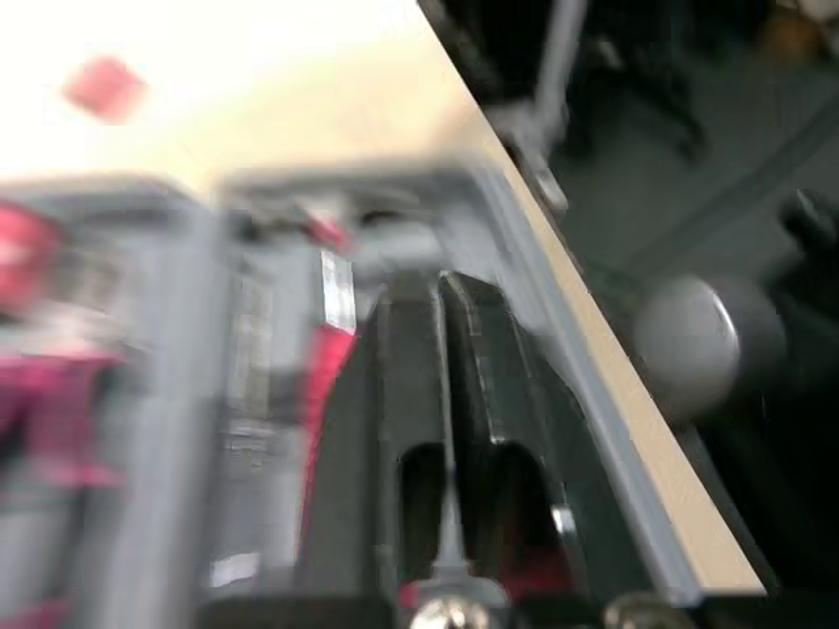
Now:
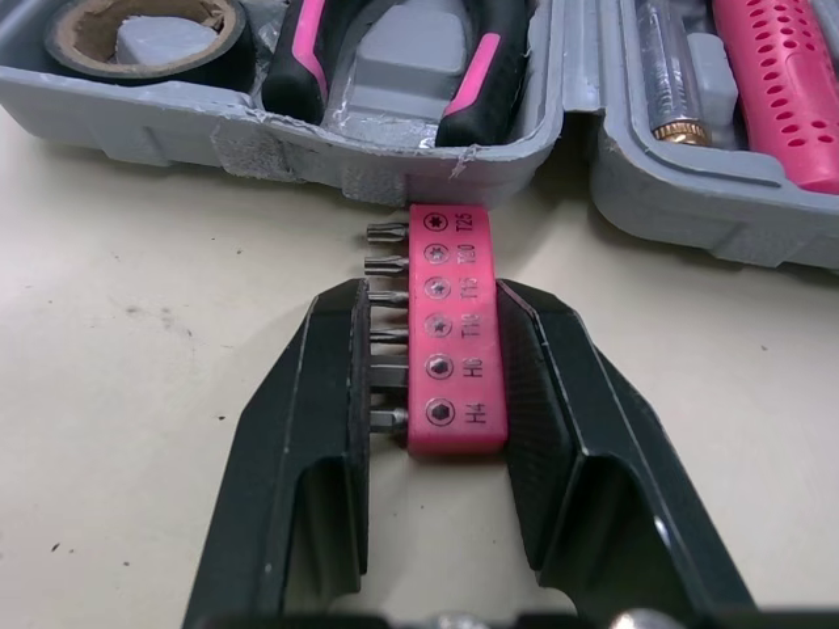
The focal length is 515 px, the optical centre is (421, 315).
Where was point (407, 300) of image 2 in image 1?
moved
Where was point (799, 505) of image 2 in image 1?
out of view
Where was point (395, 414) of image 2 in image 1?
moved
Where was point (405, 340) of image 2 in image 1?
moved
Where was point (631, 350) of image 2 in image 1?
out of view
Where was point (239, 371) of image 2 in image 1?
out of view
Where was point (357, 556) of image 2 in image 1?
on the gripper
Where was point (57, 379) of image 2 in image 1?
out of view
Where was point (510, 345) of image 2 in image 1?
on the gripper
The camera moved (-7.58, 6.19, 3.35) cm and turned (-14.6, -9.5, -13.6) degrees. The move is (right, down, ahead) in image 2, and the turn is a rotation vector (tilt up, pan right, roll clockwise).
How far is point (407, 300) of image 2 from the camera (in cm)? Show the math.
Match in image 1: it moved, so can't triangulate
Depth by eye ≈ 9.7 cm
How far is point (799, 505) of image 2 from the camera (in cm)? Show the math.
Match in image 1: out of view, so can't triangulate
Depth by eye ≈ 8.7 cm
